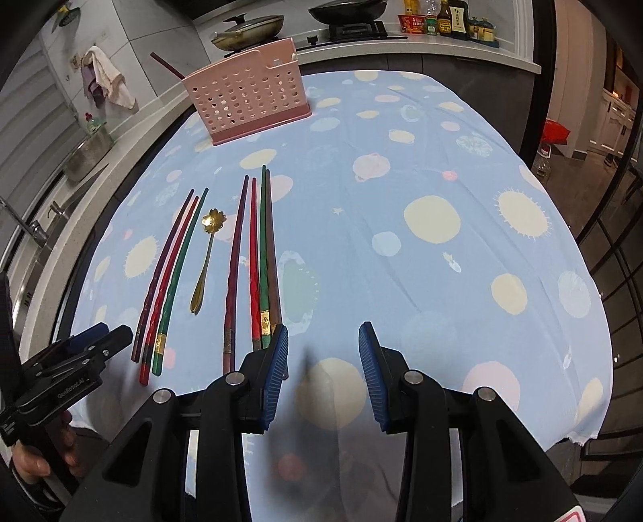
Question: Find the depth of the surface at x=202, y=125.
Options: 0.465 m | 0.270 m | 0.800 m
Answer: 0.465 m

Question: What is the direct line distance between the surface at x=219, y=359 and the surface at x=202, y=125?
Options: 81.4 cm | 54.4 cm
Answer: 54.4 cm

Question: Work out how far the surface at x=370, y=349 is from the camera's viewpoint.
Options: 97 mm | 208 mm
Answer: 97 mm

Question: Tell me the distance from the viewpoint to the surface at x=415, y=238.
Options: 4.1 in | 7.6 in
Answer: 7.6 in

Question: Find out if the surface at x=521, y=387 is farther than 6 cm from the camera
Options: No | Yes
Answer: Yes

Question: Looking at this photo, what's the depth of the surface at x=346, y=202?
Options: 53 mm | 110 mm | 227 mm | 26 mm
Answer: 227 mm

